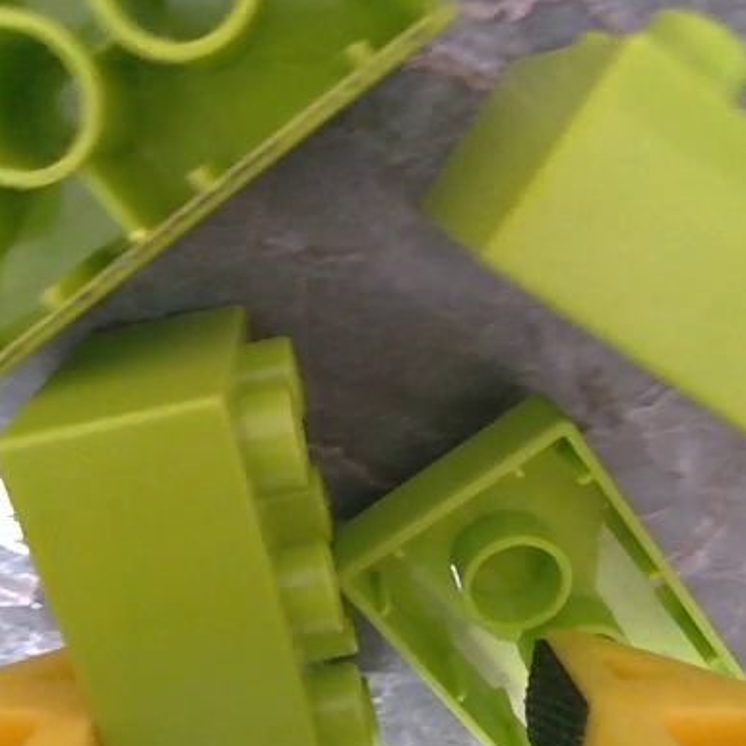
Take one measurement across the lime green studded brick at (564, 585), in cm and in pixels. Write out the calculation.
Real size ≈ 3.4 cm
Opposite edges: (426, 680), (645, 530)
Apparent size = sqrt((645 - 426)^2 + (680 - 530)^2) = 265 px
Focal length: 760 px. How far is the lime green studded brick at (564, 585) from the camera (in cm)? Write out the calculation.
Depth = focal length * real size / apparent size = 760 * 3.4 / 265 = 9.8 cm
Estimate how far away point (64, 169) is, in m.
0.061
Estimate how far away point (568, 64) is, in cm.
6.2
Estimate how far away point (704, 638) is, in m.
0.101
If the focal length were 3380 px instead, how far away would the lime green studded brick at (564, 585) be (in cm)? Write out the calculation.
Depth = focal length * real size / apparent size = 3380 * 3.4 / 265 = 43.4 cm
